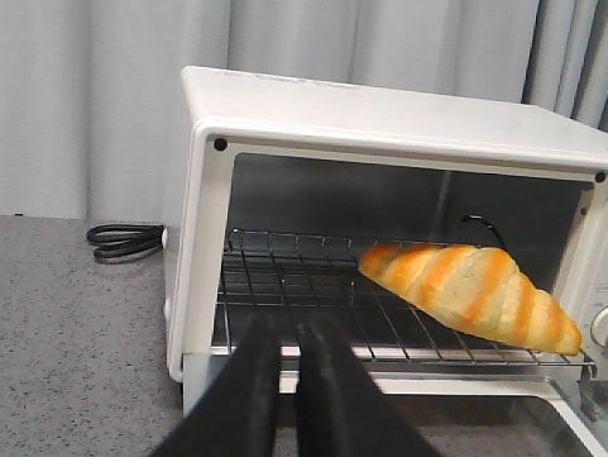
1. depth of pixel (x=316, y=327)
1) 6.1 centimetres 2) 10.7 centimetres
2
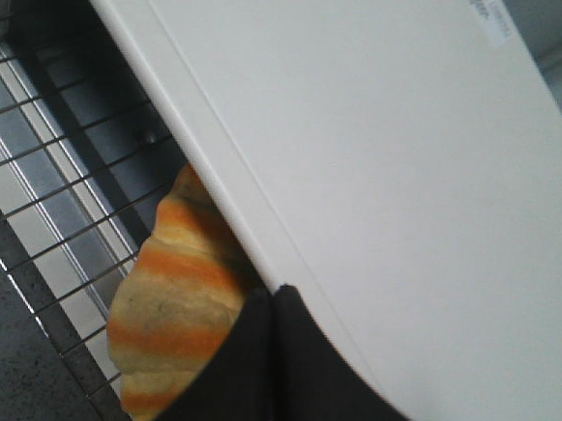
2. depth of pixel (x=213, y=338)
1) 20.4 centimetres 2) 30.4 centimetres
1
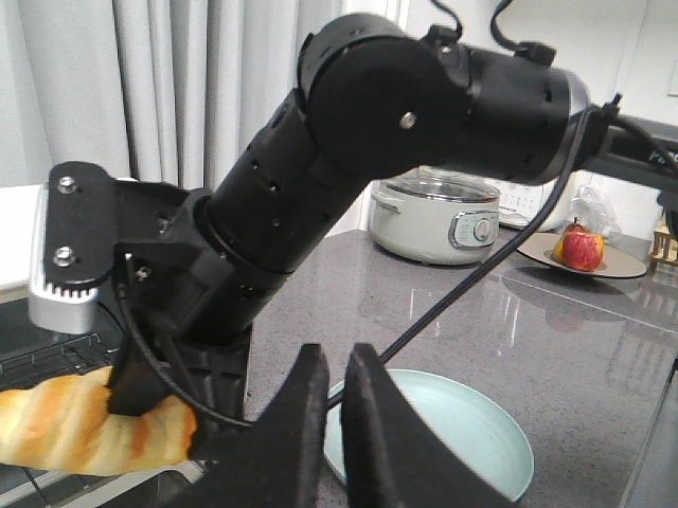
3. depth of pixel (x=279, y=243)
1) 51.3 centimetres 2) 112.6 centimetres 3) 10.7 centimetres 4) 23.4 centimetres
4
